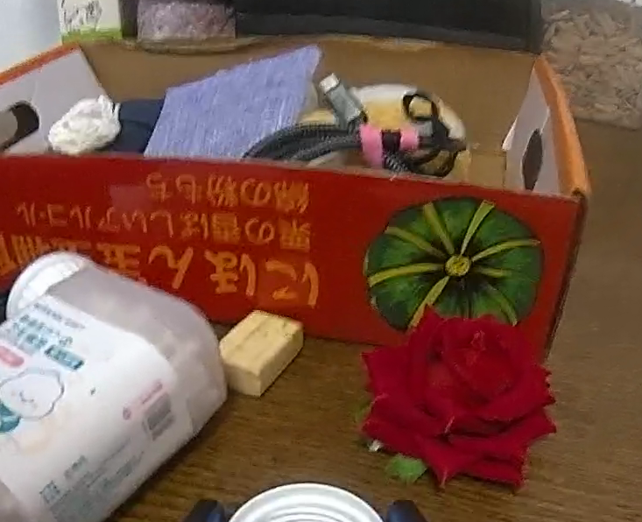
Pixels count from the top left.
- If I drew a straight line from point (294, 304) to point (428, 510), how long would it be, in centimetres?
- 9 cm
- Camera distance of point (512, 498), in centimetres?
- 18 cm
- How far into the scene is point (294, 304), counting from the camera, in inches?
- 9 in
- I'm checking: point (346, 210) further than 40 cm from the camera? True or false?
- False
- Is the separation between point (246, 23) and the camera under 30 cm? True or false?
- False
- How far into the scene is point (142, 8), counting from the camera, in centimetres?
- 61 cm
